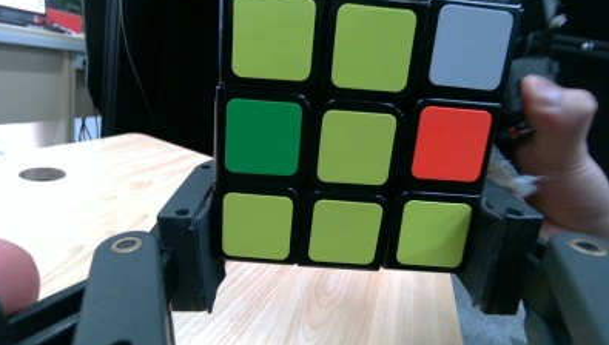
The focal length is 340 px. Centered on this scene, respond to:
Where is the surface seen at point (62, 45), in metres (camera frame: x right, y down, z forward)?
(-1.106, -0.581, 1.491)

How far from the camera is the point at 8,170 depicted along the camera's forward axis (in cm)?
40.4

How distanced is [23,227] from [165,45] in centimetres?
124.5

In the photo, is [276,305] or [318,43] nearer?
[318,43]

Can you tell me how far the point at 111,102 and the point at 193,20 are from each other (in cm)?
48.1

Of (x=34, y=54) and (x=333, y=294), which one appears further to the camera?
(x=34, y=54)

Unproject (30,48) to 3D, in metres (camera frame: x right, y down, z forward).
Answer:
(-1.175, -0.531, 1.393)

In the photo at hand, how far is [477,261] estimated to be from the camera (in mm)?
82

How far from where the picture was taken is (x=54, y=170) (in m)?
0.43

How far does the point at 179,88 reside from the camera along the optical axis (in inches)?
55.27

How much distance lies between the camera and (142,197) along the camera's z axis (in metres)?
0.42

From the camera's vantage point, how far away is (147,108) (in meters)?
1.46

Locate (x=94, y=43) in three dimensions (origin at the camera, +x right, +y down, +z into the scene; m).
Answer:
(-0.877, -0.538, 1.370)

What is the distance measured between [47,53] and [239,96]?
73.73 inches

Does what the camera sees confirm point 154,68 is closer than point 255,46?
No

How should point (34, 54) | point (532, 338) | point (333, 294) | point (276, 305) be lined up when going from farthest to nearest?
1. point (34, 54)
2. point (333, 294)
3. point (276, 305)
4. point (532, 338)

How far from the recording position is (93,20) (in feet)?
4.40

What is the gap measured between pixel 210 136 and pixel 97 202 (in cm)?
106.9

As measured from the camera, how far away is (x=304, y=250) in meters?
0.08

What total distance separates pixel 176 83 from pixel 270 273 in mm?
1275

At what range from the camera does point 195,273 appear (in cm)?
7.5

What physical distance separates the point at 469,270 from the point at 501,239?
0.01 metres

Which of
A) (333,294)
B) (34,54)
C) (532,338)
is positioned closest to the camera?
(532,338)
